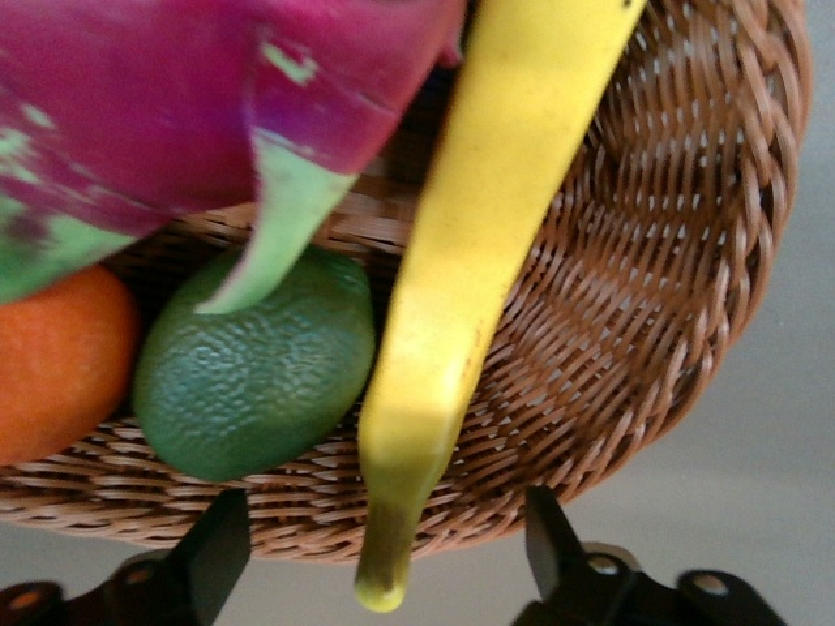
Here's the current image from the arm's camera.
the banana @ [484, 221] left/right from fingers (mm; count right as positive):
+27
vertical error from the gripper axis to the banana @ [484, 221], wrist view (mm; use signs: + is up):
+87
